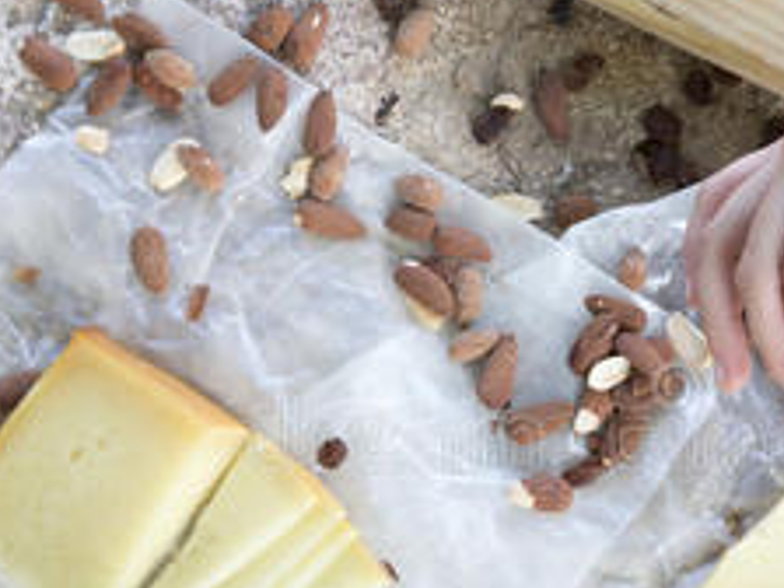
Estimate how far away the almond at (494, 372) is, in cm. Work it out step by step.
Endpoints: (504, 333), (493, 409)
Physical size ≈ 2.5 cm
Apparent size = √((504 - 493)² + (409 - 333)²) = 77 px
Focal length ≈ 2250 px
Distance = focal length · physical size / apparent size = 2250 · 2.5 / 77 = 73.1 cm
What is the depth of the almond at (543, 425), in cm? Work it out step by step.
Endpoints: (502, 430), (576, 410)
Physical size ≈ 2.4 cm
Apparent size = √((576 - 502)² + (430 - 410)²) = 77 px
Distance = focal length · physical size / apparent size = 2250 · 2.4 / 77 = 70.1 cm
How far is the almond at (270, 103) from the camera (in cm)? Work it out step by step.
Endpoints: (269, 68), (269, 131)
Physical size ≈ 2.0 cm
Apparent size = 131 - 68 = 63 px
Distance = focal length · physical size / apparent size = 2250 · 2.0 / 63 = 71.4 cm
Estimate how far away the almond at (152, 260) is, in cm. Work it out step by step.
Endpoints: (143, 227), (158, 294)
Physical size ≈ 2.2 cm
Apparent size = √((158 - 143)² + (294 - 227)²) = 69 px
Distance = focal length · physical size / apparent size = 2250 · 2.2 / 69 = 71.7 cm
